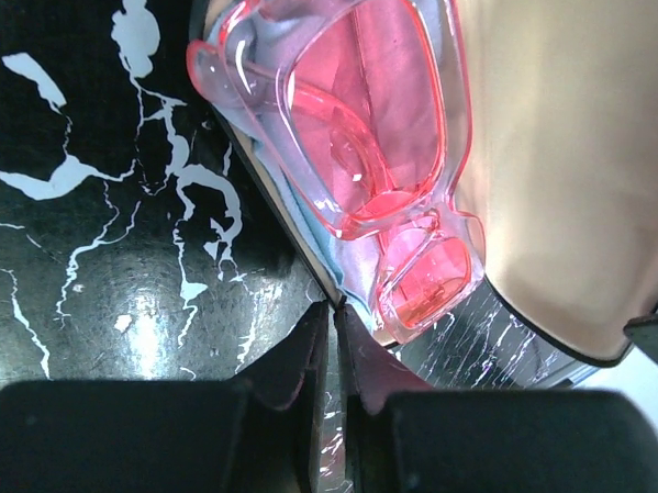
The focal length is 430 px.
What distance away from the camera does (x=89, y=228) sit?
0.101 meters

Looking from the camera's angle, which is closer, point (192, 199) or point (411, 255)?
point (192, 199)

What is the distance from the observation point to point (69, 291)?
108 mm

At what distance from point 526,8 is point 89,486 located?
0.140 m

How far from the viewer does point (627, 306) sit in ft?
0.398

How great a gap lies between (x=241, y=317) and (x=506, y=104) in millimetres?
111

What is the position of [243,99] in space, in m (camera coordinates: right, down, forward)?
(-0.018, -0.031, 0.091)

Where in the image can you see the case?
(555,164)

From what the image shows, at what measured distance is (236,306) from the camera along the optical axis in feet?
0.474

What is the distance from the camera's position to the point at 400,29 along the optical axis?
99 mm

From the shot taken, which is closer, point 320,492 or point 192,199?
point 192,199

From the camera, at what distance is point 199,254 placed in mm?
123

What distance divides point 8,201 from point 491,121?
0.130 m

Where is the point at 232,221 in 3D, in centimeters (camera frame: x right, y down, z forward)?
(-2.8, -0.7, 12.3)

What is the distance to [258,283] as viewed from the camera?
144mm

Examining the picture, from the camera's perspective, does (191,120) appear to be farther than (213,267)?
No

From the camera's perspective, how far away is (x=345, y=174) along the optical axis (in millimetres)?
112

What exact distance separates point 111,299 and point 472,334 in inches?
9.13
